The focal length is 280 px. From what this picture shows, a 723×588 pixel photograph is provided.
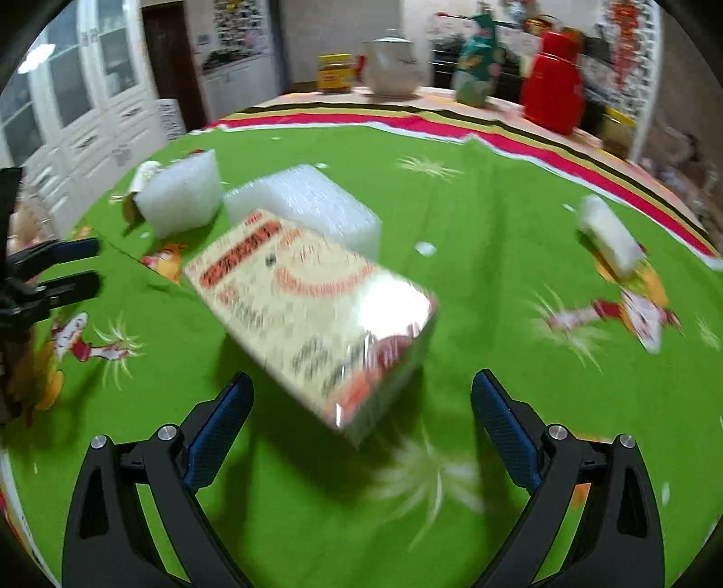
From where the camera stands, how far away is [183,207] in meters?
0.18

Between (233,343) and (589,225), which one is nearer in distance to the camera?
(233,343)

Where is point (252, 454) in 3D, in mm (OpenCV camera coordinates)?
(-49, 68, 102)

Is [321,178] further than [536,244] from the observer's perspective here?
No

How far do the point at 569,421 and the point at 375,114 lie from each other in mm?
474

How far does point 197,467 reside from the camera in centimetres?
5.8

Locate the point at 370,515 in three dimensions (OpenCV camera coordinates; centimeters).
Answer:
(0.3, 8.5, 8.6)

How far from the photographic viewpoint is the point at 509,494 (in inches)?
3.34

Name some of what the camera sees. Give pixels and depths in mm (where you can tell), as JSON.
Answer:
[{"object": "tan carton", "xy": [312, 321], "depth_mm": 84}, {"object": "small white packet", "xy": [607, 235]}]

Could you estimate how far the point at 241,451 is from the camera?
103mm

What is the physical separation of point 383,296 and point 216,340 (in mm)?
106

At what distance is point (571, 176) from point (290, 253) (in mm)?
361

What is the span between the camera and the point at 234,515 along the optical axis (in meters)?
0.08

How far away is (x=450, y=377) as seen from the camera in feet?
0.40

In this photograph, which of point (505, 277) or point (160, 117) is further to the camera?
point (160, 117)

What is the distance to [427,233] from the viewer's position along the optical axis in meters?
0.19

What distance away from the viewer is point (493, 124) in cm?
36.9

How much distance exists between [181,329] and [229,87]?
3.46 m
